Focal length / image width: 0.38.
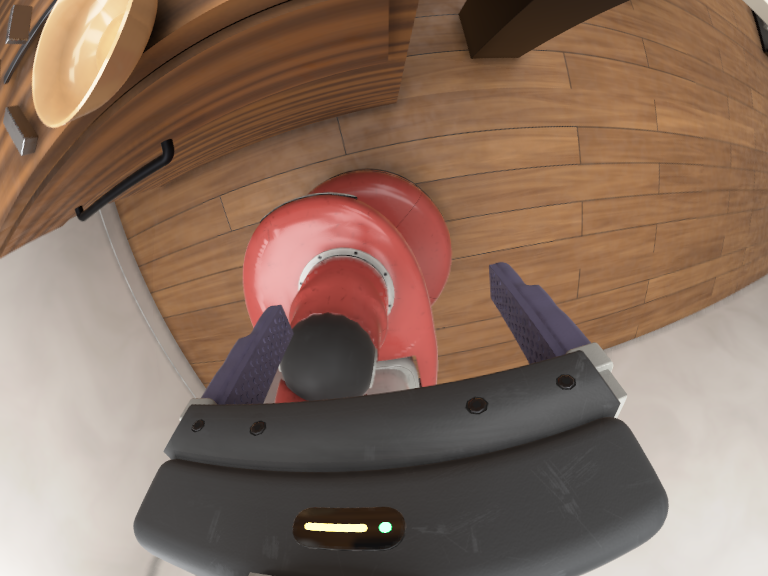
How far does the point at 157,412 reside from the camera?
90.1 centimetres

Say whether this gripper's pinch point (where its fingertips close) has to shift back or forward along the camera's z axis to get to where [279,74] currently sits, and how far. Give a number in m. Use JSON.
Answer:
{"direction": "forward", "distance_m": 0.101}

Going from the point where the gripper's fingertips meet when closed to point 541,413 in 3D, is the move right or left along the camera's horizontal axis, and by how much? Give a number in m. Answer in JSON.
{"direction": "right", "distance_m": 0.030}

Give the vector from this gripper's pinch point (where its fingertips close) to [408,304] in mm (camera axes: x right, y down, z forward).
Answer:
(42, 22, 358)

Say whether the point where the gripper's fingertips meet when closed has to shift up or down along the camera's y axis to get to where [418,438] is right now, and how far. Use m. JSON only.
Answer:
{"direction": "down", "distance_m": 0.022}

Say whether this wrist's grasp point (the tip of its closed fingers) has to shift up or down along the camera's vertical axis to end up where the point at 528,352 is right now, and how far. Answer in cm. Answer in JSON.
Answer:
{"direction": "down", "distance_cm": 1.8}

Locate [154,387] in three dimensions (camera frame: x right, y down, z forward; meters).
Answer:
(-0.966, 0.419, 0.927)

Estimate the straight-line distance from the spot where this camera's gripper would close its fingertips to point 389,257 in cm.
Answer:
32.3

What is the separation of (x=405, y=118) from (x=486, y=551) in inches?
34.91

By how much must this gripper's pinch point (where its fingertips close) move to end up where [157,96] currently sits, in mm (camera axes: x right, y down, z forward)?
(-208, -182, 19)

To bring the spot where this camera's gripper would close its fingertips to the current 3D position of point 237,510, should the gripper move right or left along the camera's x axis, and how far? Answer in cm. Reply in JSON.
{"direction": "left", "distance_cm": 2.8}

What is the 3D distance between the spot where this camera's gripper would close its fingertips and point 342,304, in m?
0.24

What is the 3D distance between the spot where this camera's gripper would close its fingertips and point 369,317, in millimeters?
232

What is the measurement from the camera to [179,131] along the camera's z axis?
305 millimetres

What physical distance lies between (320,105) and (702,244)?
180.6 cm

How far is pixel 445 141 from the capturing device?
2.532ft

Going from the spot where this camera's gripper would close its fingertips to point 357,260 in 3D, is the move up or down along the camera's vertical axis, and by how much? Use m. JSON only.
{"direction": "up", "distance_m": 0.049}

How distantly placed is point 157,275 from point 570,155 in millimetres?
1609

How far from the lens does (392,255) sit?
47.0 cm

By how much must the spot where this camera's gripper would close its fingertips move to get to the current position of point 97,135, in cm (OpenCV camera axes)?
(-28.7, -16.0, 1.2)
